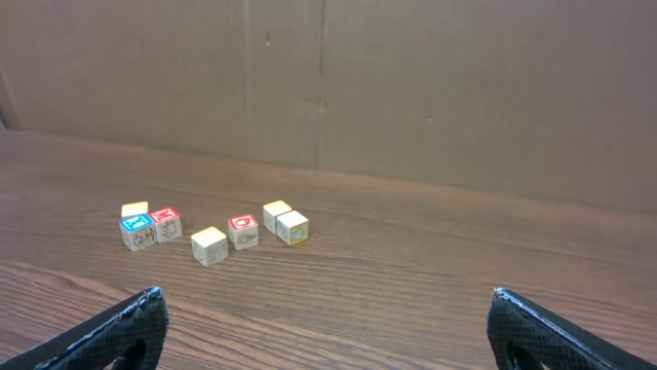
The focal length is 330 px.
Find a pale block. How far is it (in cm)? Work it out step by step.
Pixel: (208, 239)
Edge pixels: (193, 252), (226, 239)
Apparent span = √((226 - 193)² + (252 - 239)²) = 35 px
True span ≈ 4.3 cm
Depth = focal length · true span / apparent span = 330 · 4.3 / 35 = 40.5 cm
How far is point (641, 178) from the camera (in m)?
0.53
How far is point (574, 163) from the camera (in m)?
0.55
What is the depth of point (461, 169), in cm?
59.3
